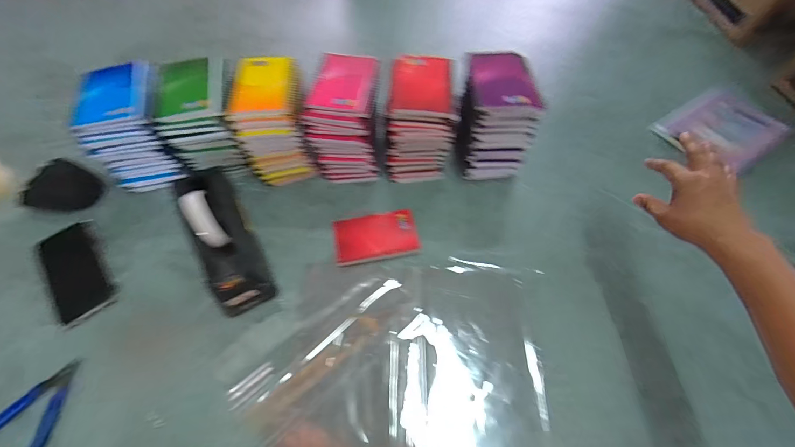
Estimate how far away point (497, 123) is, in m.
0.520
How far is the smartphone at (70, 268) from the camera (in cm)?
50.1
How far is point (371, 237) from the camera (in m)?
0.536
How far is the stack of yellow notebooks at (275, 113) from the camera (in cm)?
58.6
